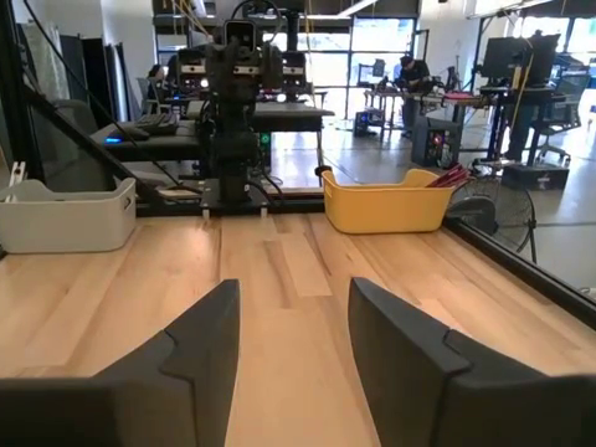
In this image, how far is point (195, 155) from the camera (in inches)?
46.99

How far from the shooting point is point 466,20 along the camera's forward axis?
474.8 centimetres

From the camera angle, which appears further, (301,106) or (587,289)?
(587,289)

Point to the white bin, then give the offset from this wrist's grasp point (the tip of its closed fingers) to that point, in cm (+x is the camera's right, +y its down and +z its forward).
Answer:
[66,211], offset (-32.4, -3.6, 42.1)

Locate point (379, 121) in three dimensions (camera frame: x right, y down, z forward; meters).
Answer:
(0.988, -1.268, 5.094)

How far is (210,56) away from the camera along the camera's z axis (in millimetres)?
534

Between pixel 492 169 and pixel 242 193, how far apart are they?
418.3 cm

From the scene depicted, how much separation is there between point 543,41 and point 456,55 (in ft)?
3.488

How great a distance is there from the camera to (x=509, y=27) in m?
4.639

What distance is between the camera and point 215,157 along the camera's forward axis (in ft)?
2.331

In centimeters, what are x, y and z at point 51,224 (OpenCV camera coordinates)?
(-34.9, 0.1, 53.4)

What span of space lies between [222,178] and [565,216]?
11.519 feet

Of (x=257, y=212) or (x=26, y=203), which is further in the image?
(x=257, y=212)

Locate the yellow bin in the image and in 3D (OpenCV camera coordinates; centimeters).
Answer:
[388, 205], at (13.9, -2.8, 64.9)

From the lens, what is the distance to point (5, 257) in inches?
21.08

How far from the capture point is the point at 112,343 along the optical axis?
37.2 cm

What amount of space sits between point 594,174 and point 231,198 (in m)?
5.130

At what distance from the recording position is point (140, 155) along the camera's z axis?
1.143 metres

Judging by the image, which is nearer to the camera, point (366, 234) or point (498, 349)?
point (498, 349)
